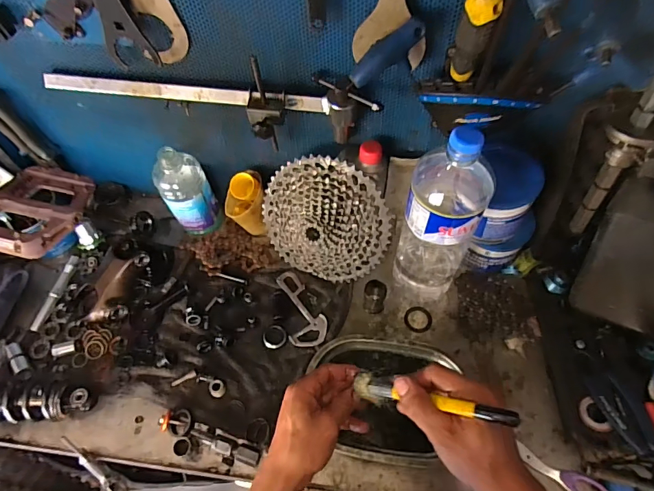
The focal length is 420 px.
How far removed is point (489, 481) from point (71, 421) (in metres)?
0.55

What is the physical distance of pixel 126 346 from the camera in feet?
2.06

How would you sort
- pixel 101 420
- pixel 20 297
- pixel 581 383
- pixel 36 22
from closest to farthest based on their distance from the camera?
1. pixel 36 22
2. pixel 581 383
3. pixel 101 420
4. pixel 20 297

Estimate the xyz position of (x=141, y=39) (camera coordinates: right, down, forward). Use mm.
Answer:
(-208, -232, 472)

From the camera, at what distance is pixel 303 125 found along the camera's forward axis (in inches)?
23.47

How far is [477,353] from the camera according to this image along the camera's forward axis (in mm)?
605

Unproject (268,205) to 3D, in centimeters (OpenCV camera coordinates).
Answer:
(-9.0, -6.1, 64.0)

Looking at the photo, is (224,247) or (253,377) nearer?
(253,377)

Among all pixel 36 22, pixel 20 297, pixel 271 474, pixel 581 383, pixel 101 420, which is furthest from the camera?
pixel 20 297

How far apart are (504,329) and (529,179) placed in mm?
220

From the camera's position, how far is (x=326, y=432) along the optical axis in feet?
1.40

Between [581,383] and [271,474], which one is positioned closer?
[271,474]

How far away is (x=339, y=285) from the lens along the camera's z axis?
2.156 feet

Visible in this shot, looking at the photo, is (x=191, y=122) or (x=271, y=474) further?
(x=191, y=122)

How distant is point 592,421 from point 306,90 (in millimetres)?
525

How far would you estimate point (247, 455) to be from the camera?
1.750 ft

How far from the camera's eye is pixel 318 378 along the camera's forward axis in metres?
0.47

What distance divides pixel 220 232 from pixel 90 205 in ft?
0.78

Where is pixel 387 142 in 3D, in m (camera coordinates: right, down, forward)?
(0.085, -0.146, 0.592)

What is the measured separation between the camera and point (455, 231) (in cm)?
46.2

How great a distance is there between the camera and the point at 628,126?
0.45 m

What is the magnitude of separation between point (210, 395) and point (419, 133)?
1.494ft

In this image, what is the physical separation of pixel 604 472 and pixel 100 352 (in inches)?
26.97
